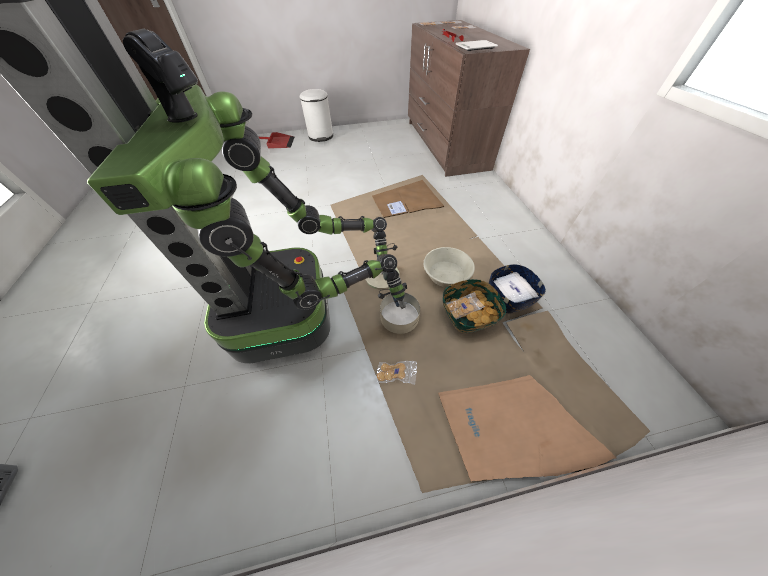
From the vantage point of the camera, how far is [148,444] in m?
1.060

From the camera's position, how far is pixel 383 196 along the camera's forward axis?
6.739ft

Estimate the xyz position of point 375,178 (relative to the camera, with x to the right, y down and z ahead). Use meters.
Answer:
(-0.070, -0.901, 2.240)

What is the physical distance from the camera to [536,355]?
4.129 feet

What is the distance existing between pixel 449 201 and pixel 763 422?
5.758 feet

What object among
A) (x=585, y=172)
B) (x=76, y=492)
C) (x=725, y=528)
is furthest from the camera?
(x=585, y=172)

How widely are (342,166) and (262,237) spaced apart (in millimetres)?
1019

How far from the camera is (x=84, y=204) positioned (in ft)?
6.806

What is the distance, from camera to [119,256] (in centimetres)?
171.5

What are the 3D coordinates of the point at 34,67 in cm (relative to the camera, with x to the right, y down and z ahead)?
(-62.4, -39.4, 48.6)

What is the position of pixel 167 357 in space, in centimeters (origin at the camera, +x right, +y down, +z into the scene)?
(-102.2, 32.8, 128.5)

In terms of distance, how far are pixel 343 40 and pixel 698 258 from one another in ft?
9.599

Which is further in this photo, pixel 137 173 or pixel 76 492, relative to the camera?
pixel 76 492

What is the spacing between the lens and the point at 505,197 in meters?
2.045

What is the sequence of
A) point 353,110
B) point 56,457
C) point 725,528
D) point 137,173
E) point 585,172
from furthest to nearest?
1. point 353,110
2. point 585,172
3. point 56,457
4. point 137,173
5. point 725,528

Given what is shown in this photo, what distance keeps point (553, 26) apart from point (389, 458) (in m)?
2.327

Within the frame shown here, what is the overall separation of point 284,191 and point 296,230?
76.7 cm

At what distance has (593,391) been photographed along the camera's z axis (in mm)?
1154

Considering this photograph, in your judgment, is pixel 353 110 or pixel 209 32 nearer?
pixel 209 32

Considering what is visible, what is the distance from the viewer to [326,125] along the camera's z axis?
2592 millimetres

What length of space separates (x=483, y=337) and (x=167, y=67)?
4.563 ft

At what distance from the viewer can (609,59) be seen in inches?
49.40

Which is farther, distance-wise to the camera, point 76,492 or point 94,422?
point 94,422
